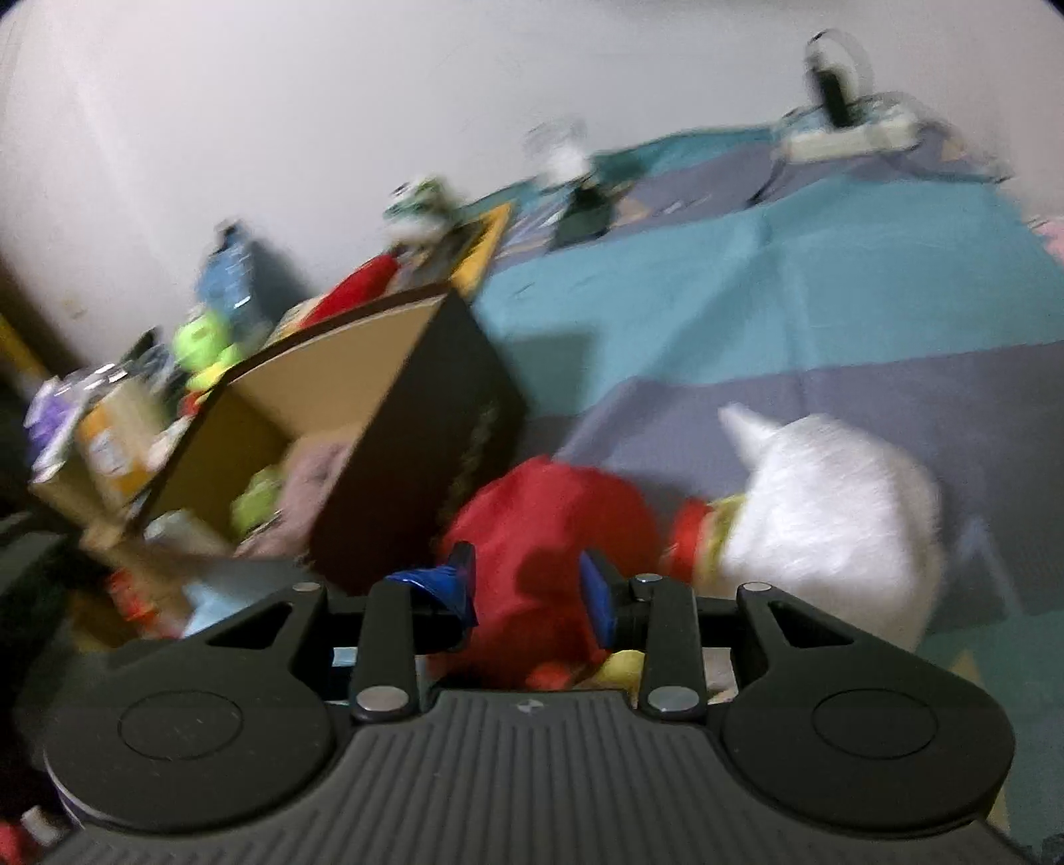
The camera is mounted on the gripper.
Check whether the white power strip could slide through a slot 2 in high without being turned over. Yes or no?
yes
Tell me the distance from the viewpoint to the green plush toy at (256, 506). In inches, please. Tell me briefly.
15.0 in or so.
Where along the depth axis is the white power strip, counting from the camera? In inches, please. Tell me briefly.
I'd estimate 12.8 in.
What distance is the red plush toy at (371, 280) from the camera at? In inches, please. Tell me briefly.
Somewhere near 24.5 in.
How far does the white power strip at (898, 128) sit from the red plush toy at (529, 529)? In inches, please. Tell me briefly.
~20.8 in
